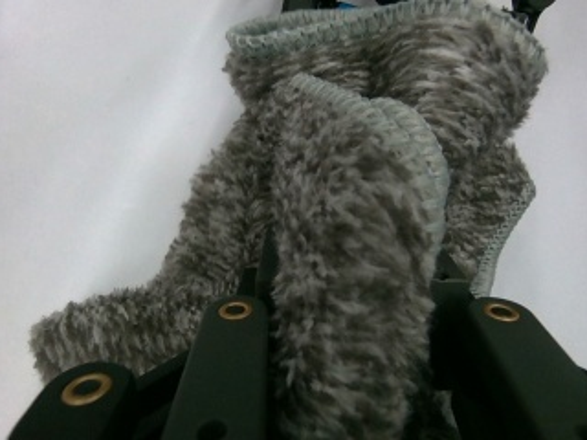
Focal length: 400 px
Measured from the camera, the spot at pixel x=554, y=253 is 0.14 meters away.
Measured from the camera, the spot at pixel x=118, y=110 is 0.17 meters away.
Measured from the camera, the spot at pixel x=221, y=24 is 0.19 meters away.
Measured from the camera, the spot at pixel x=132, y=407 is 0.06 meters away.
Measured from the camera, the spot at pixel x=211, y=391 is 0.05 meters away.
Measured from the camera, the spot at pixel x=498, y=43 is 0.08 meters away.
